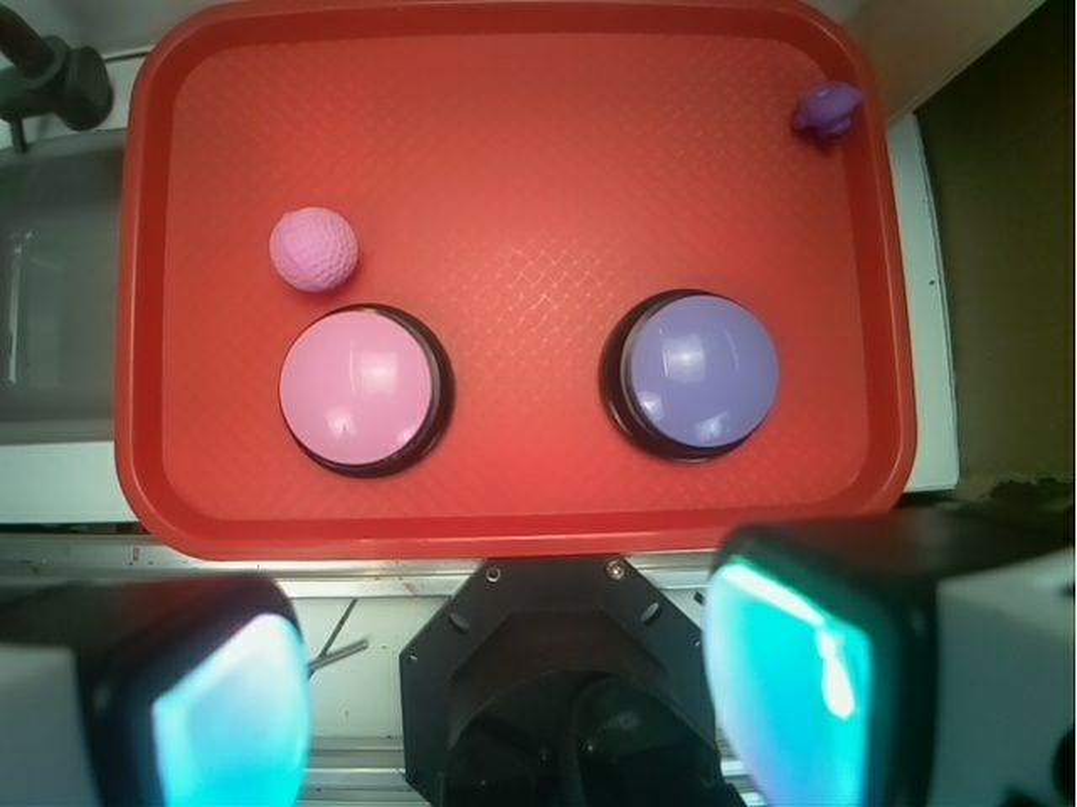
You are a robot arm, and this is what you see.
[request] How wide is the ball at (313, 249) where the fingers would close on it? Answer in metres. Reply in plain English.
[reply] Approximately 0.041 m.
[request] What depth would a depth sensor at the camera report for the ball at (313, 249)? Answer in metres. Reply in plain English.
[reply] Approximately 0.257 m.
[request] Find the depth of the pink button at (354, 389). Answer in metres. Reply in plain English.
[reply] It's 0.251 m away.
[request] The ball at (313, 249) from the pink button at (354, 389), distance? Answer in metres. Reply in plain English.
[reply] Around 0.070 m, point to point.
